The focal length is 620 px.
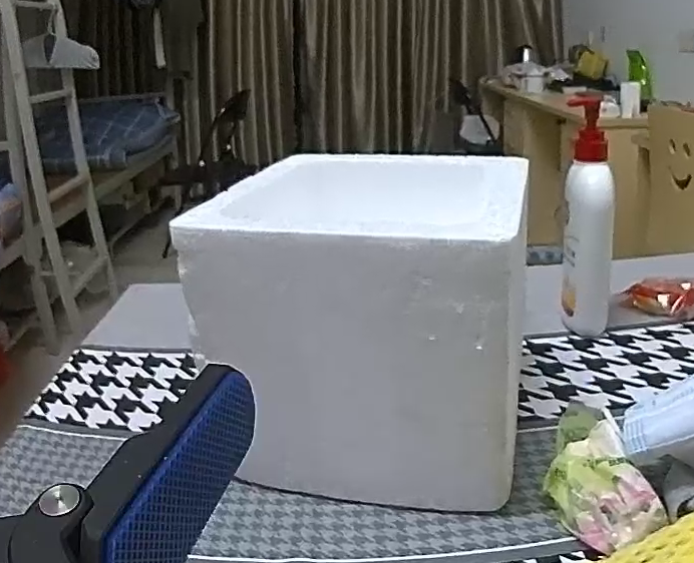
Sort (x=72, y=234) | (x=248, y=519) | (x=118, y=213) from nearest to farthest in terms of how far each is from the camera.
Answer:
(x=248, y=519)
(x=72, y=234)
(x=118, y=213)

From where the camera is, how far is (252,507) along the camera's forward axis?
34.1 centimetres

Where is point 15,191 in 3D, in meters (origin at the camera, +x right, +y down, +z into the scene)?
(-1.122, -0.242, 1.833)

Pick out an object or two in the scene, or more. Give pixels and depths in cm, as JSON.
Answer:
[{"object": "green-pink plastic bag", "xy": [604, 483], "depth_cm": 28.4}, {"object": "white foam box", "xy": [358, 323], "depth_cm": 29.4}, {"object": "red snack packet", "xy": [669, 295], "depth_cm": 50.2}, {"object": "white pump bottle", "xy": [589, 232], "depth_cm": 46.1}]

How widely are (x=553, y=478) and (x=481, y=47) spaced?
381.7 cm

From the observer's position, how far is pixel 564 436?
322mm

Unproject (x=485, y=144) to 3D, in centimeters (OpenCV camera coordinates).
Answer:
(74.1, -73.6, 320.9)

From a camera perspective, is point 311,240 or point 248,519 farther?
point 248,519

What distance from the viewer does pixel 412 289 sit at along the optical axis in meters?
0.281

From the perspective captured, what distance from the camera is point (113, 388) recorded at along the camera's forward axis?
0.471 m

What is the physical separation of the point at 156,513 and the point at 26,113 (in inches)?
74.51

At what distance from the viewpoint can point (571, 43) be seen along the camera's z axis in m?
3.419

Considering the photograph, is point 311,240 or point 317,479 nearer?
point 311,240

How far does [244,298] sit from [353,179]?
0.165 meters

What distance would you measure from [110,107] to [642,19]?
3.050 metres

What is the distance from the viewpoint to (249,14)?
364.6cm

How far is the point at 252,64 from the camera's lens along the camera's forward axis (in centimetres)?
375.7

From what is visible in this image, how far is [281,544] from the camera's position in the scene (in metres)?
0.312
